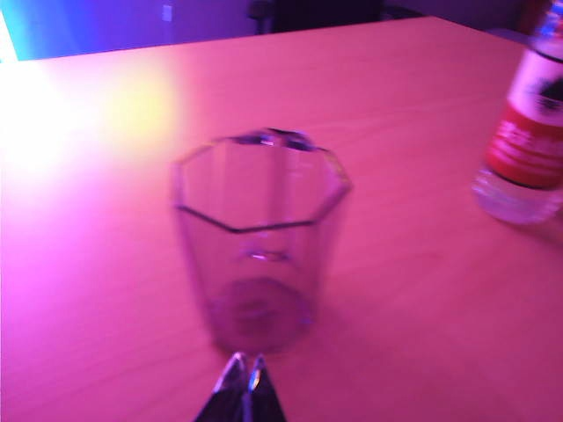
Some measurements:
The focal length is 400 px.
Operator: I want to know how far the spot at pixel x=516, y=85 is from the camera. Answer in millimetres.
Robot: Its depth is about 288 mm.
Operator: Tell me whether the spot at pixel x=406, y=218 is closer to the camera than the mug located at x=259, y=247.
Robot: nope
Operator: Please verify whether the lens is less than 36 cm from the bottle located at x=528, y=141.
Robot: yep
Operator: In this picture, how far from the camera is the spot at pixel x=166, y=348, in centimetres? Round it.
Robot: 22 cm or so.
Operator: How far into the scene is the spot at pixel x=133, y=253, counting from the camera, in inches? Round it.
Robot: That's 11 in.
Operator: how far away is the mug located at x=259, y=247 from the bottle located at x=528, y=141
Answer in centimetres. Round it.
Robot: About 23 cm apart.
